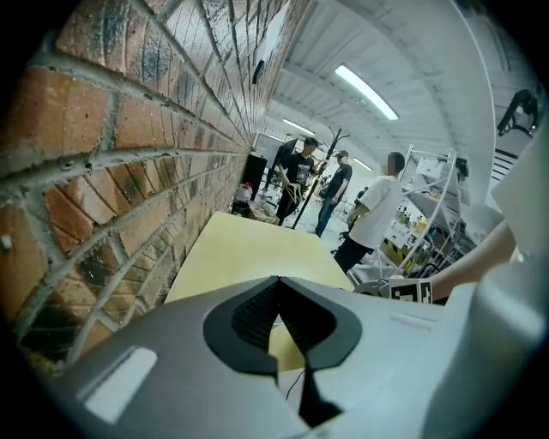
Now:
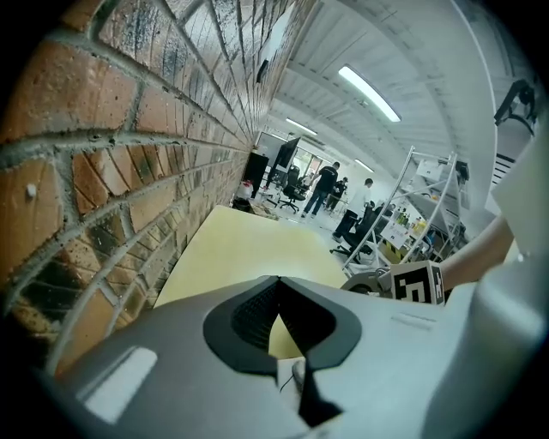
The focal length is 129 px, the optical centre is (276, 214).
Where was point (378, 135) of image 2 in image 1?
[376, 134]
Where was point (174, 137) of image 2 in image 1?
[163, 149]
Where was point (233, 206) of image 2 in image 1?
[233, 210]
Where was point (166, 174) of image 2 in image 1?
[158, 190]
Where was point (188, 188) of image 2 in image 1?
[183, 199]
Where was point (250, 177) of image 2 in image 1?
[249, 179]
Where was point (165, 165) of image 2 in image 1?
[155, 181]
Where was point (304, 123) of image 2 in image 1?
[301, 124]
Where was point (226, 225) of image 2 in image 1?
[225, 231]
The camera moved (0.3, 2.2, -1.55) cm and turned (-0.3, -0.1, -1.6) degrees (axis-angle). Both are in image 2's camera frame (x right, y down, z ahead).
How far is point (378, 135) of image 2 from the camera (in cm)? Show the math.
Match in image 1: (376, 134)
Lens distortion: too large to triangulate
Depth ≈ 262.5 cm
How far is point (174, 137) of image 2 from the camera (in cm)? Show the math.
Match in image 1: (163, 149)
Lens distortion: too large to triangulate
Depth ≈ 14.4 cm
